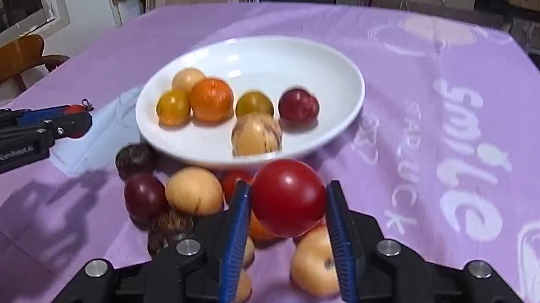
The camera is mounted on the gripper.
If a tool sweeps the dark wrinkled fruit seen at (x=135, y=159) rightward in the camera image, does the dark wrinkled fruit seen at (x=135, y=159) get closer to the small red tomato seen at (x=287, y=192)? Yes
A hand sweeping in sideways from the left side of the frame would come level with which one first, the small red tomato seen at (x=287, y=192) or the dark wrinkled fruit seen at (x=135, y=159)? The dark wrinkled fruit
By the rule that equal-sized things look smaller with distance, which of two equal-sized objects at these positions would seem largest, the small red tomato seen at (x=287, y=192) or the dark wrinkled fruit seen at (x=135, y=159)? The small red tomato
